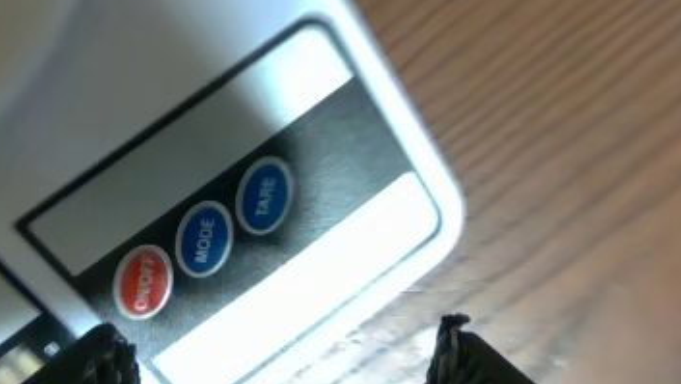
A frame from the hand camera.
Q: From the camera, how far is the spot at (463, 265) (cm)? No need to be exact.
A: Estimated at 16 centimetres.
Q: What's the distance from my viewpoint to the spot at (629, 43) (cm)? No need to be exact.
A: 16 centimetres.
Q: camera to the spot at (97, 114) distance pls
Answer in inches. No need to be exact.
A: Around 4 inches.
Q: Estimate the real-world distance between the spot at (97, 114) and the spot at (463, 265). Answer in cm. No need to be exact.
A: About 10 centimetres, straight-line.
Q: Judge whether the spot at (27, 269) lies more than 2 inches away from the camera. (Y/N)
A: Y
